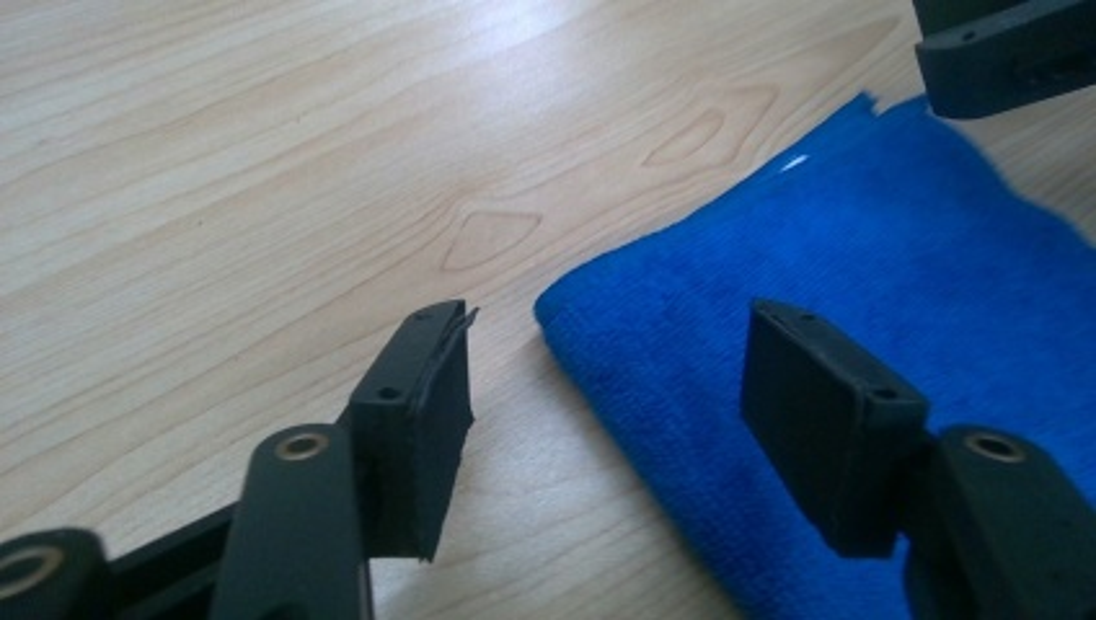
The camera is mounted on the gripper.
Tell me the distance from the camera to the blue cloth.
~15.5 cm
